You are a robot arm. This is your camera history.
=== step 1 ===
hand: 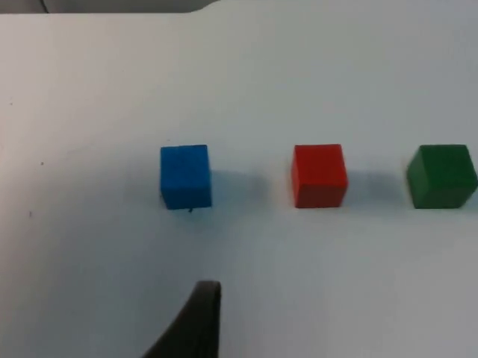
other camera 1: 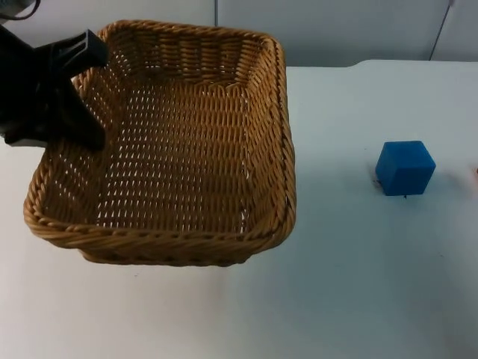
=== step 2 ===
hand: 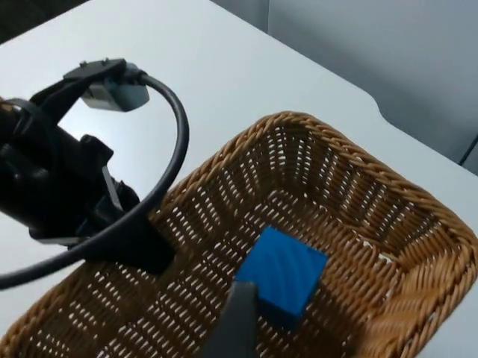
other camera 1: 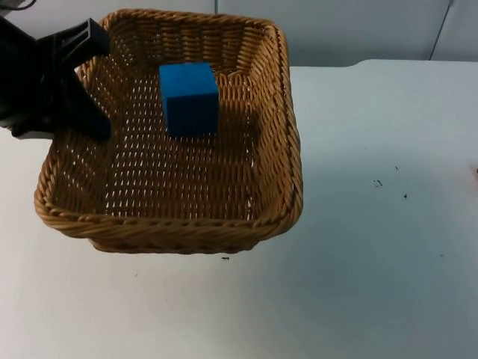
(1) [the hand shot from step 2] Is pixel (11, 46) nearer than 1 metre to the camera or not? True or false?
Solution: true
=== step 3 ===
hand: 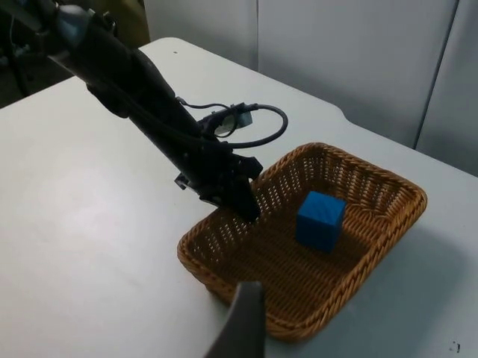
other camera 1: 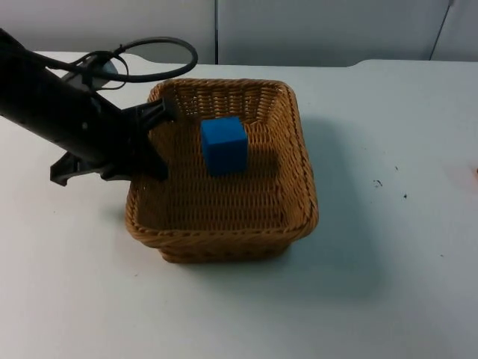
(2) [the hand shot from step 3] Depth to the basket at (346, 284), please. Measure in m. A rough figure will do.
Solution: Measured from the camera, the basket at (346, 284) is 0.49 metres away.
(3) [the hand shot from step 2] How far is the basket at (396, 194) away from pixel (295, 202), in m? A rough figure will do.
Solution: A string stretched from the basket at (396, 194) to pixel (295, 202) would measure 0.11 metres.
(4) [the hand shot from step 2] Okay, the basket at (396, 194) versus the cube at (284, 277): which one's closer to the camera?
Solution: Weighing the basket at (396, 194) against the cube at (284, 277) for camera distance, the nearer is the cube.
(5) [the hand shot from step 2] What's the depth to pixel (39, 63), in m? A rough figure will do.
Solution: The estimated depth of pixel (39, 63) from the camera is 0.69 metres.
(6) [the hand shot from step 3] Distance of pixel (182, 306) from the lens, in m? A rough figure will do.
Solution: From where the picture was taken, pixel (182, 306) is about 0.55 metres away.
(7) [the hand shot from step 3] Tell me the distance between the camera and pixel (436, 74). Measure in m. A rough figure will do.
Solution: The distance from the camera to pixel (436, 74) is 0.75 metres.
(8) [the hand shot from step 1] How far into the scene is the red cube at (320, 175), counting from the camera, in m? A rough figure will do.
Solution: The image puts the red cube at (320, 175) at a depth of 0.45 metres.
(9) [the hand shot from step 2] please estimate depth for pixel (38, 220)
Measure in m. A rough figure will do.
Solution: Looking through the camera, pixel (38, 220) is about 0.27 metres away.
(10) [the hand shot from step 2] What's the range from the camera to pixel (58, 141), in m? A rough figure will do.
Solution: The image puts pixel (58, 141) at a depth of 0.25 metres.
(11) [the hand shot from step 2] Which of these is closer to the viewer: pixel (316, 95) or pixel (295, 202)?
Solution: Comparing pixel (316, 95) and pixel (295, 202), the smaller distance from the camera belongs to pixel (295, 202).
